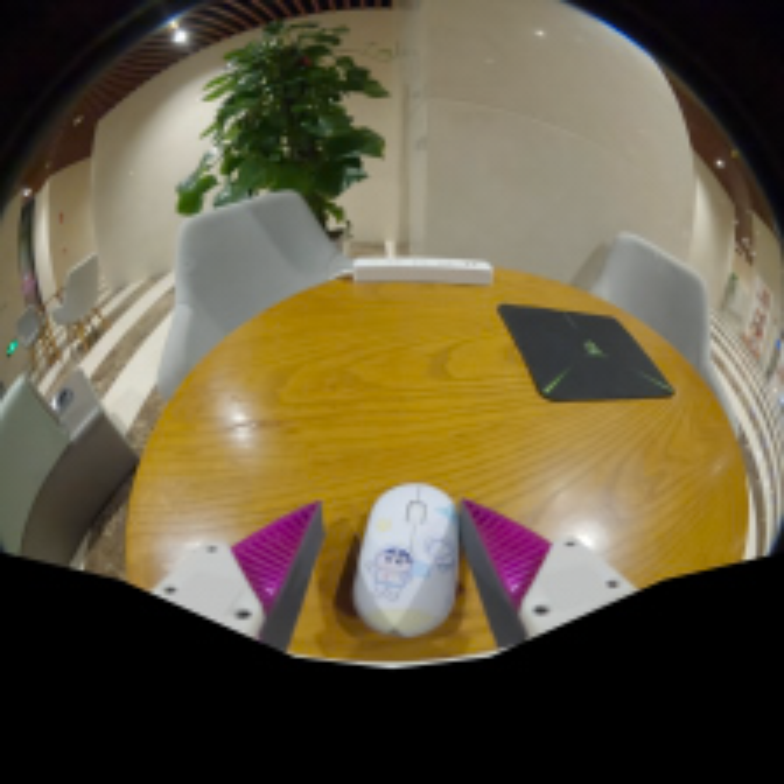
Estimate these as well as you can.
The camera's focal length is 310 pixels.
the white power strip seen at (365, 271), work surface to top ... 0.028 meters.
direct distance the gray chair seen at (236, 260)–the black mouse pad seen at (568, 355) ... 0.971 meters.
